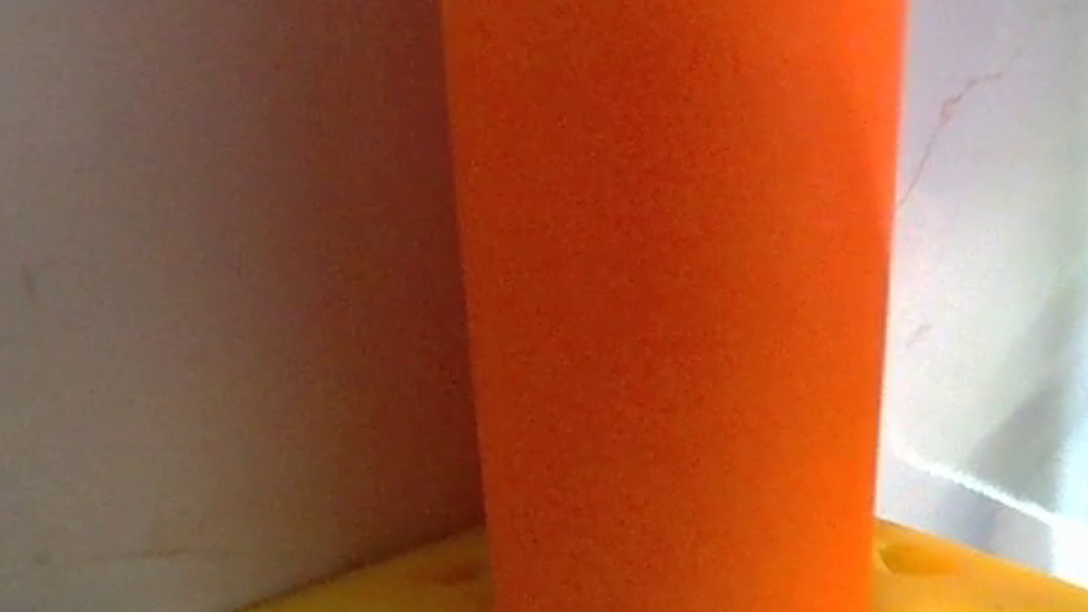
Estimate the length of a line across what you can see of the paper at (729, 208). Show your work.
Actual size ≈ 2.4 cm
Edges: (457, 208), (892, 208)
Size in the image = 892 − 457 = 435 px
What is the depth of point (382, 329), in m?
0.076
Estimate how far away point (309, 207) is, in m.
0.068
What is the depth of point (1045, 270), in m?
0.217
